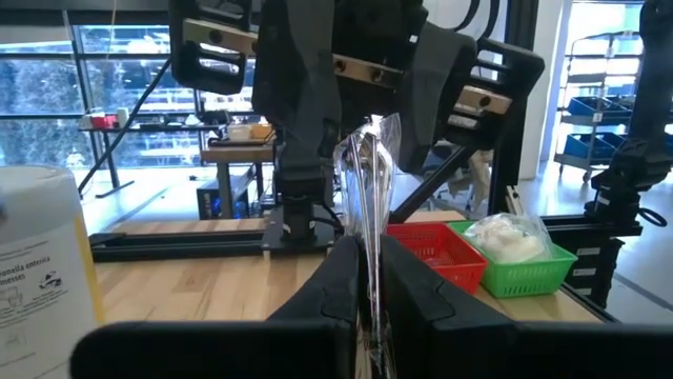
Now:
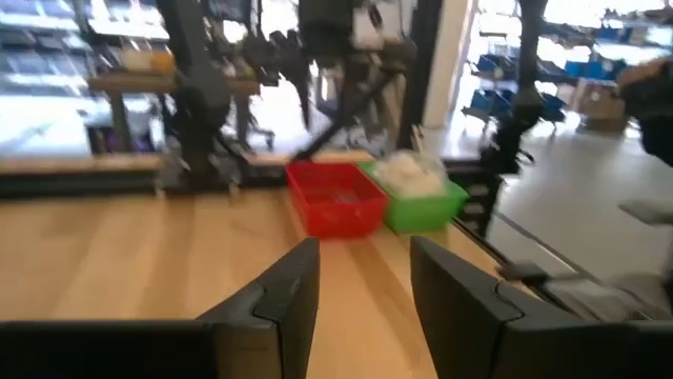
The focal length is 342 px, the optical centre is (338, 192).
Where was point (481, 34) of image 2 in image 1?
[570, 77]
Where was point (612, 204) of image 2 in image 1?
out of view
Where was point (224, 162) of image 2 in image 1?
[321, 226]
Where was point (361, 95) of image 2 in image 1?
[447, 159]
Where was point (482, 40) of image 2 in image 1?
[572, 84]
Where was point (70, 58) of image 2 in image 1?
[187, 133]
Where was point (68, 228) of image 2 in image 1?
[192, 285]
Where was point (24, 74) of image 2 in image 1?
[152, 148]
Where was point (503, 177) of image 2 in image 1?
[621, 239]
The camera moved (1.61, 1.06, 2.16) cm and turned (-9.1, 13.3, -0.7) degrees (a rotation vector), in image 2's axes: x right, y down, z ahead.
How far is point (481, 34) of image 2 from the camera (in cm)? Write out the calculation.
Match in image 1: (570, 77)
Lens distortion: small
Without the rotation = (570, 77) rotated by (9.1, -13.3, 0.7) degrees = (480, 33)
Parallax in x = 480 − 481 = -1 px, too small to triangulate
Depth by eye ≈ 419.0 cm
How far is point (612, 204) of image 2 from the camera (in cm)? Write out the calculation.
Match in image 1: out of view, so can't triangulate
Depth by eye ≈ 275.4 cm
